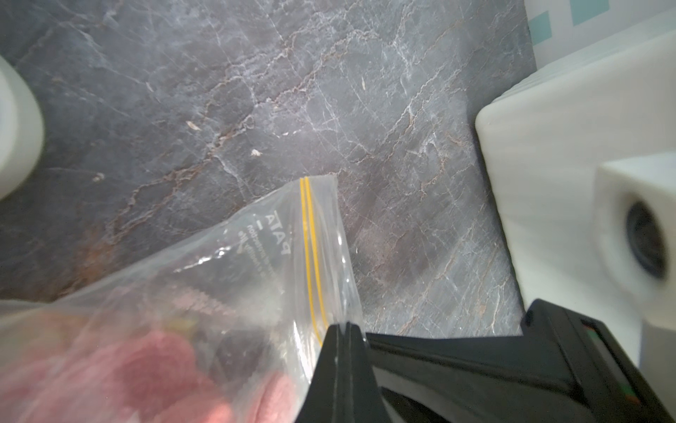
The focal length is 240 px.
(1) Quick one: depth of the point at <229, 182>? (in millimeters) Reply in plain English.
Solution: In this image, the depth of the point at <229, 182> is roughly 119 mm.
(2) Distance from camera to the point at <375, 155>: does it exceed 200 mm?
Solution: nope
(3) In this photo, does the point at <383, 139> lie less than 300 mm from the point the shot was taken from?
Solution: yep
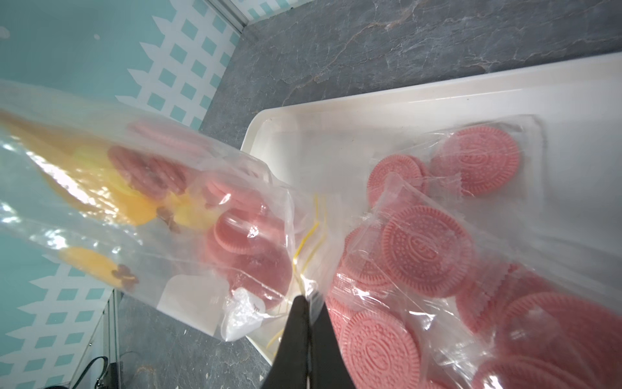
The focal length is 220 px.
(4) Quick one: depth of the point at <363, 46>? (in millimeters) Reply in plain English.
Solution: In this image, the depth of the point at <363, 46> is roughly 252 mm.
(5) Distance from camera to the point at <211, 123>: does it exceed 1100 mm?
Solution: nope
(6) In this photo, does the point at <216, 28> lie less than 1000 mm from the point the shot was taken from?
Solution: yep
